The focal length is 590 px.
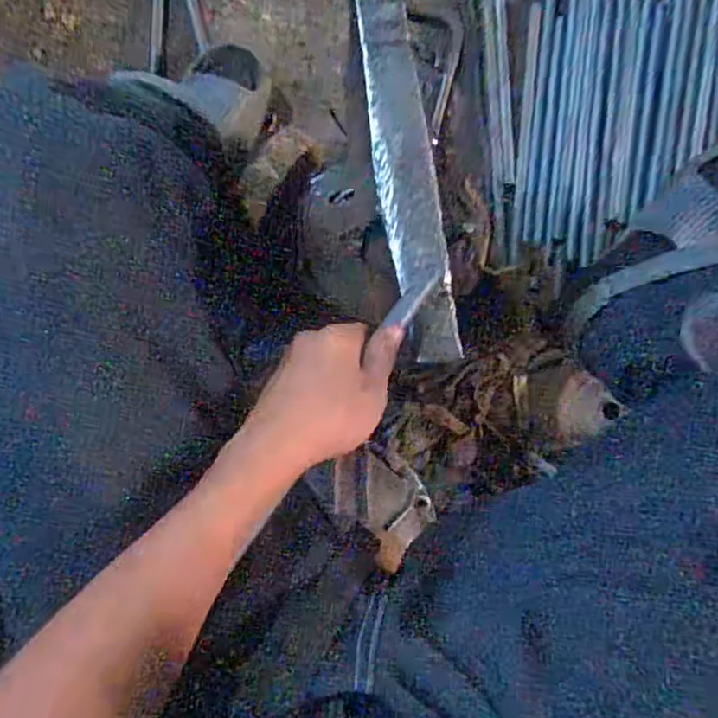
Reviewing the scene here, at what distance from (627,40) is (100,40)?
66.2 centimetres

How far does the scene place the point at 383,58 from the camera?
0.453 m

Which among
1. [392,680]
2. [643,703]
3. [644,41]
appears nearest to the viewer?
[643,703]

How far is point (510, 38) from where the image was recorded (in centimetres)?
80.1

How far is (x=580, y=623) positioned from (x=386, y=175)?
1.098 feet

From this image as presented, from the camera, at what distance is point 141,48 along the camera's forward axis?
77.7cm

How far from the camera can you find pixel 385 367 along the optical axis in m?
0.387

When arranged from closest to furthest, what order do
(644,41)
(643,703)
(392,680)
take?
(643,703), (392,680), (644,41)

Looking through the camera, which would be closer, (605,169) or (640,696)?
(640,696)

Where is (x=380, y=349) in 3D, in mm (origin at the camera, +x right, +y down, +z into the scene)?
(13, -5, 389)

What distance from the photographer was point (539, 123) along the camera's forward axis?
805mm

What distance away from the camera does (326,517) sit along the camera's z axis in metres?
0.401

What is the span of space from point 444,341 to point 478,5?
0.553 meters

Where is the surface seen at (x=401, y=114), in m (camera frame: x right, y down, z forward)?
(0.031, -0.181, 0.460)

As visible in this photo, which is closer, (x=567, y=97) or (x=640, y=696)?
(x=640, y=696)

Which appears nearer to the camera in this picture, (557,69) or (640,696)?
(640,696)

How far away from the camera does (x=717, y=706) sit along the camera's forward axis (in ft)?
0.872

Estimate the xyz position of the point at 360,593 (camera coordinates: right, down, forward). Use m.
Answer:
(0.001, 0.151, 0.368)

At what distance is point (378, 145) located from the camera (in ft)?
1.512

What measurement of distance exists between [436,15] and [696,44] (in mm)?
321

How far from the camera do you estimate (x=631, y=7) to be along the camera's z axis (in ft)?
2.594

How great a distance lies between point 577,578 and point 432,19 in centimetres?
70.3

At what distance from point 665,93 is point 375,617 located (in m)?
0.746
